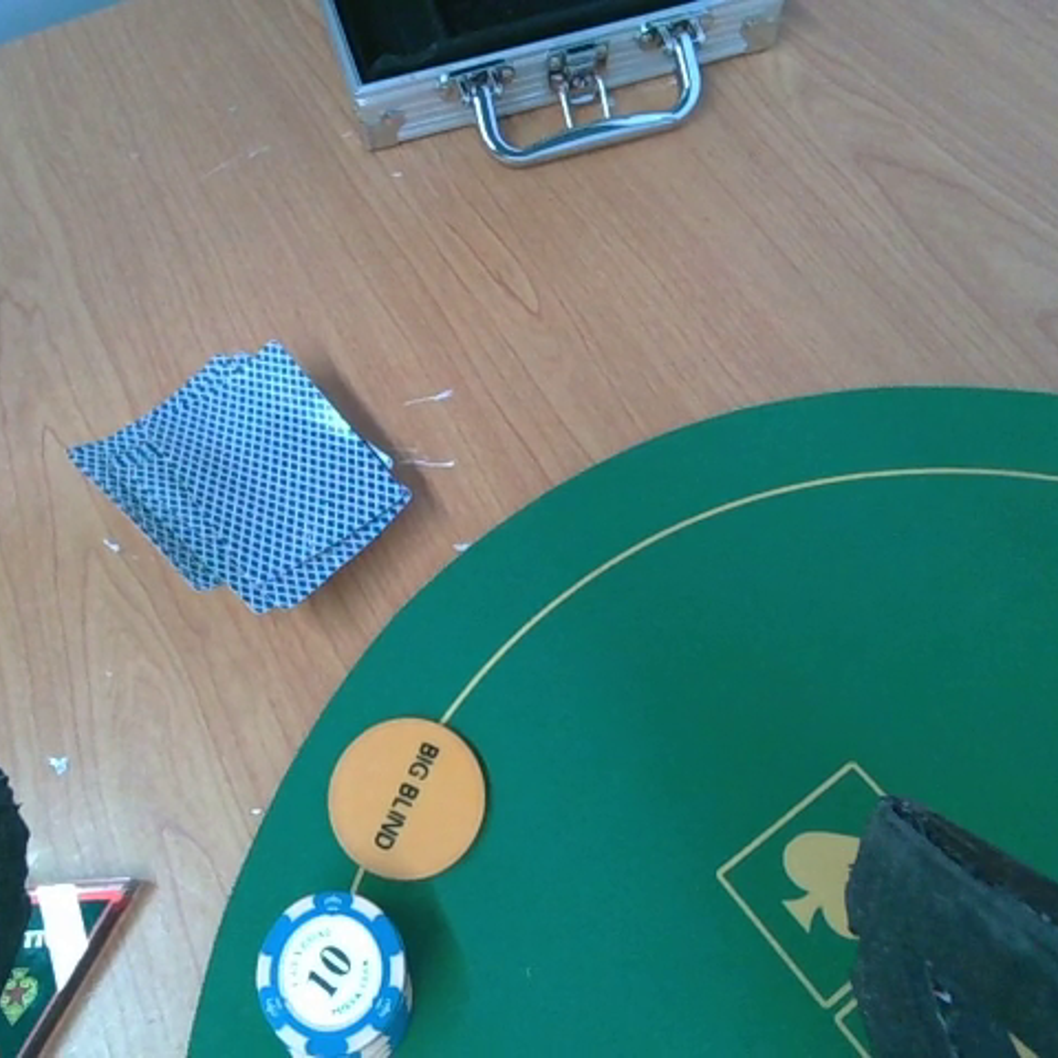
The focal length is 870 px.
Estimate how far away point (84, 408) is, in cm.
35.8
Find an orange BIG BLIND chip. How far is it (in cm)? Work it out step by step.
Pixel: (406, 801)
Endpoints: (407, 717), (407, 880)
Size in pixels = 880 - 717 = 163 px
True size ≈ 4.9 cm
Distance = focal length * true size / size in pixels = 870 * 4.9 / 163 = 26.2 cm
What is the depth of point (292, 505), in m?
0.304
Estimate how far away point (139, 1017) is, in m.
0.251
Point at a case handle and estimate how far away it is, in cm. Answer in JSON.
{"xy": [594, 139], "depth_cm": 39.0}
